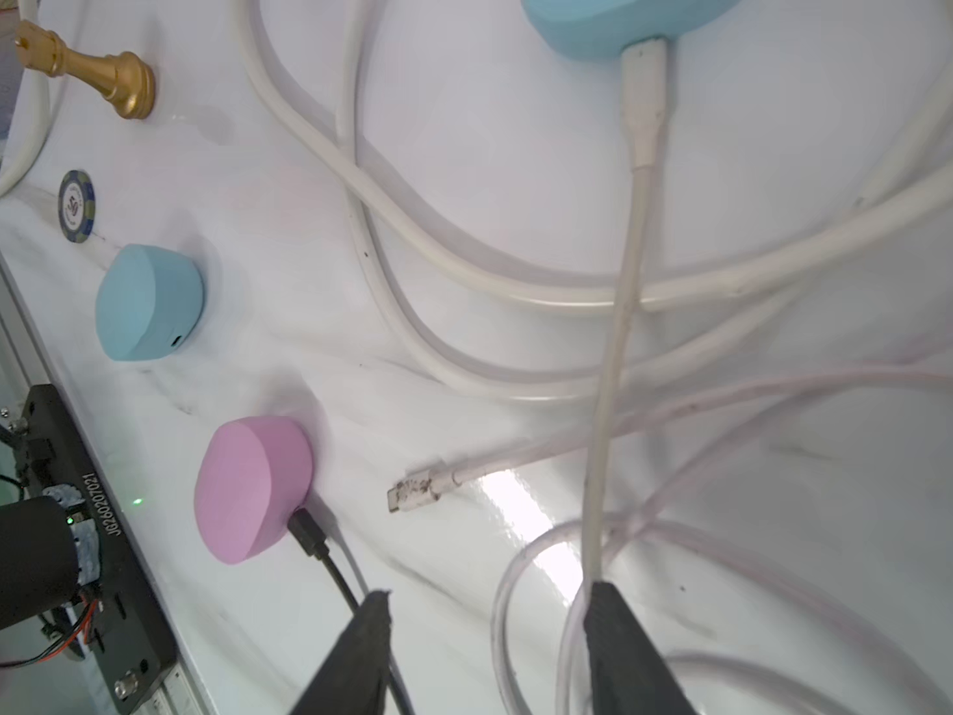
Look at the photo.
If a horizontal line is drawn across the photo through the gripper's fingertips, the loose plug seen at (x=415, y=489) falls above it.
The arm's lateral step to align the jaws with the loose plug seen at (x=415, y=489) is 2.2 centimeters to the left.
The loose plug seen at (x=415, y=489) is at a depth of 15.4 centimeters.
